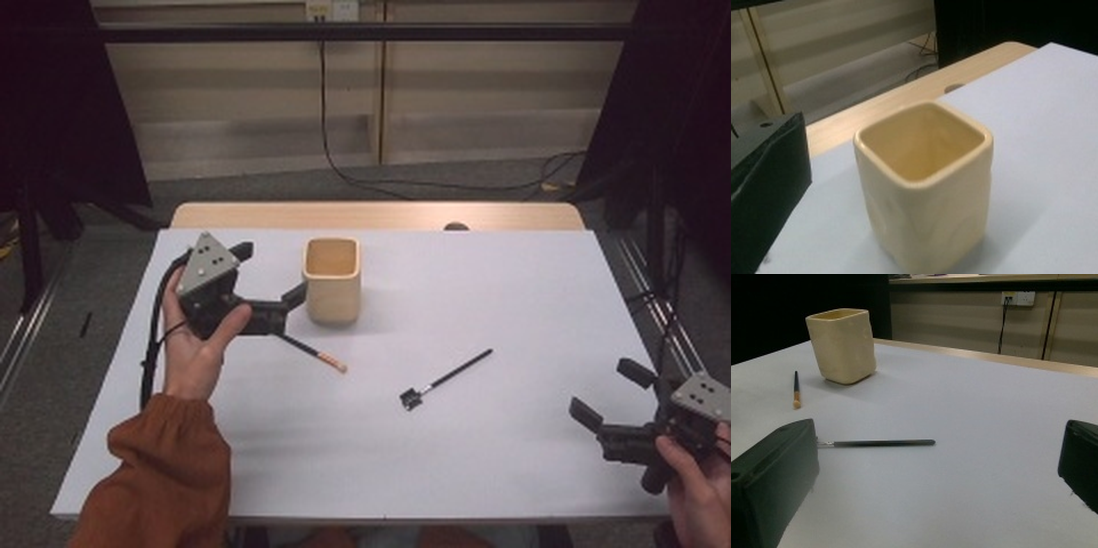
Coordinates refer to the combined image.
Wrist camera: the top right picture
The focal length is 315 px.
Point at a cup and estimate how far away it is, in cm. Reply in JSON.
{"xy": [924, 192], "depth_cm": 18.8}
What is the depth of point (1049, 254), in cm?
25.9
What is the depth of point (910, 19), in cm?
178.7
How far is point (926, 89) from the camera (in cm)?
54.6
